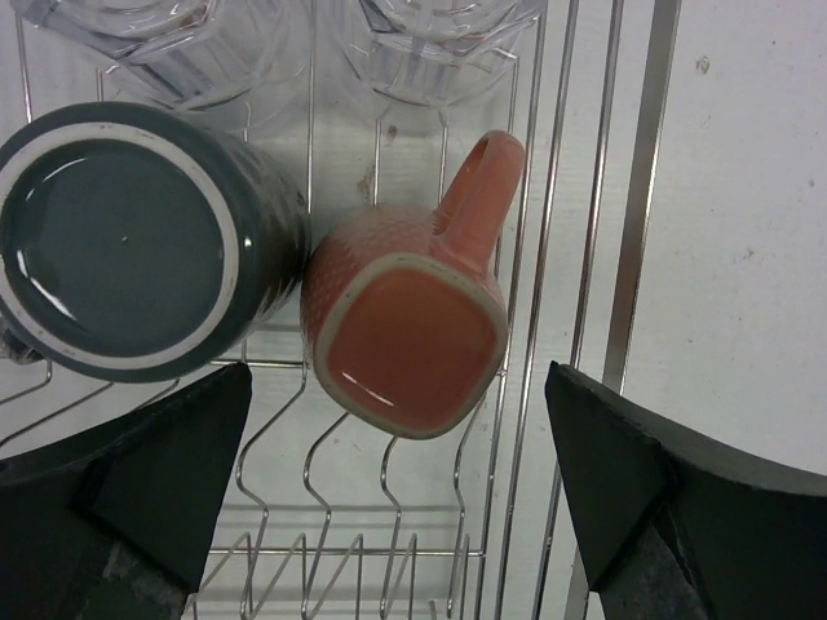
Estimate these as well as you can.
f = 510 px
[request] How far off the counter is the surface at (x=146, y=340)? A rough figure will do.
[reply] about 117 mm
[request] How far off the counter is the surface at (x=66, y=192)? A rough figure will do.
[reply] about 114 mm
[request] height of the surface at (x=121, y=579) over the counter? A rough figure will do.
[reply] about 189 mm
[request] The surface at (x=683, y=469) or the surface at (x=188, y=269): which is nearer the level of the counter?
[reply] the surface at (x=188, y=269)
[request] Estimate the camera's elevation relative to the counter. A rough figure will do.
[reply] about 266 mm
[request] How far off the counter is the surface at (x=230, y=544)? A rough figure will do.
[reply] about 0 mm
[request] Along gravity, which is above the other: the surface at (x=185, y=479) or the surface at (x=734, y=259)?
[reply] the surface at (x=185, y=479)
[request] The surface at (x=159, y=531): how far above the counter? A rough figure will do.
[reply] about 176 mm
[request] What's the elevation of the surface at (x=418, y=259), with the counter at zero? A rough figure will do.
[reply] about 130 mm
